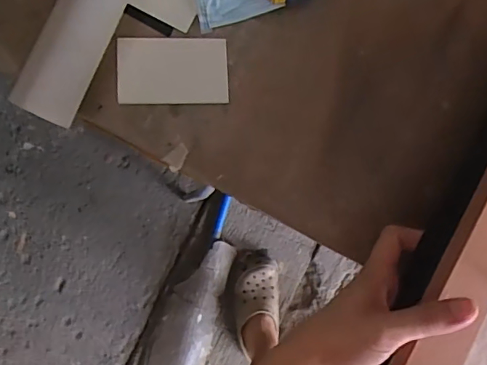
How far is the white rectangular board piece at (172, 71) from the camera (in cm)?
40.7
